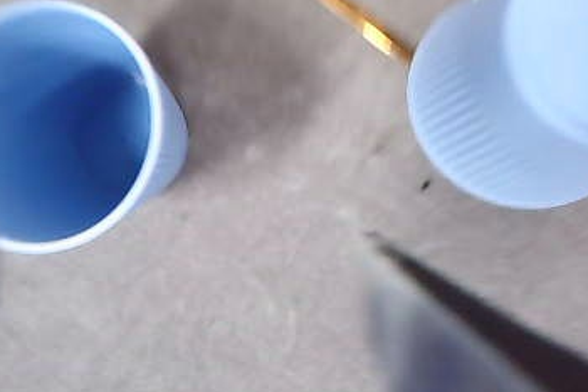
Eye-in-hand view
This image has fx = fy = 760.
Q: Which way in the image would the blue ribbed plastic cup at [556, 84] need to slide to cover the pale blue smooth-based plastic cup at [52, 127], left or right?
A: left
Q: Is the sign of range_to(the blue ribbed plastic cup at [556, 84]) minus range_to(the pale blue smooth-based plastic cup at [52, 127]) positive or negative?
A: negative
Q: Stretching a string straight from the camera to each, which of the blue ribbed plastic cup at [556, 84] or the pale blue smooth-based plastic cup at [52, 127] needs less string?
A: the blue ribbed plastic cup
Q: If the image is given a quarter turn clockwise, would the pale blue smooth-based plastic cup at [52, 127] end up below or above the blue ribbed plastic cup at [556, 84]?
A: above
